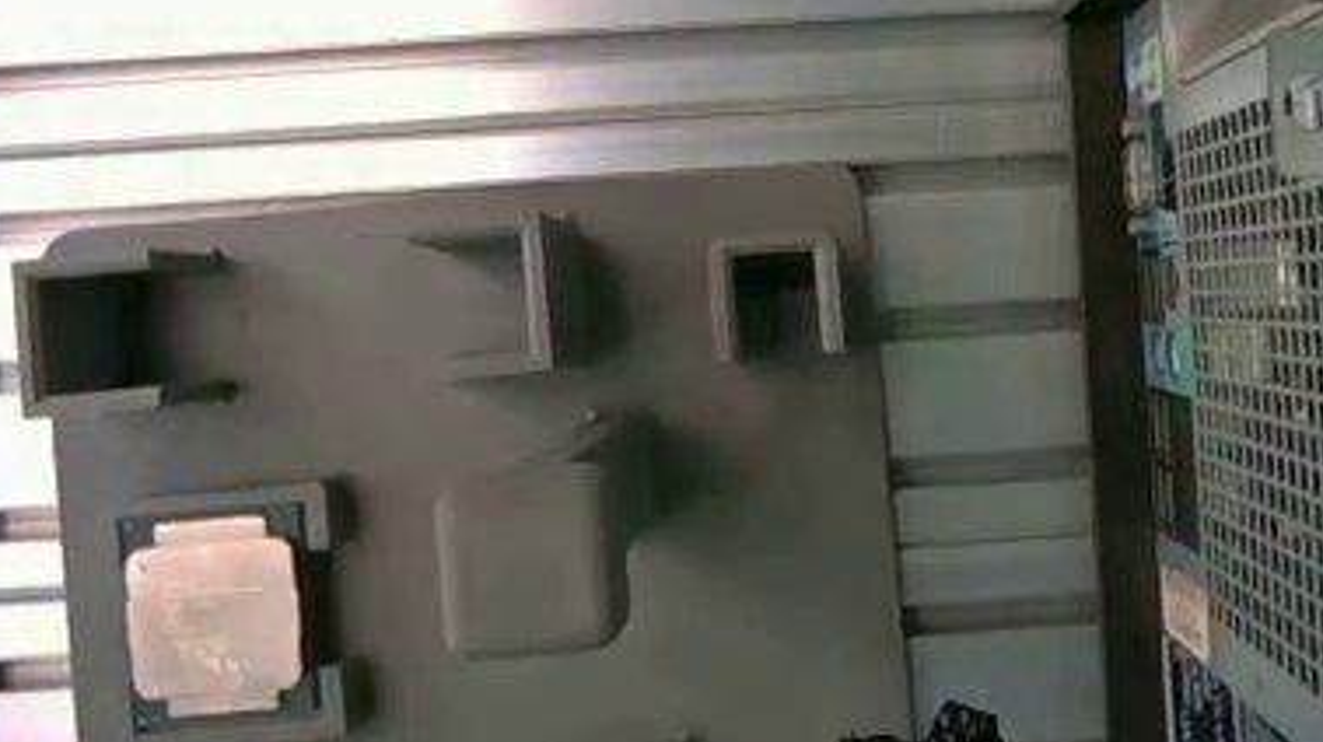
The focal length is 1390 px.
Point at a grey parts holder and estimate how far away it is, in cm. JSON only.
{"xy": [607, 572], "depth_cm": 22.9}
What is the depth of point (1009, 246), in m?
0.376
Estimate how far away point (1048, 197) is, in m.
0.377
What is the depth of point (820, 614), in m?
0.367
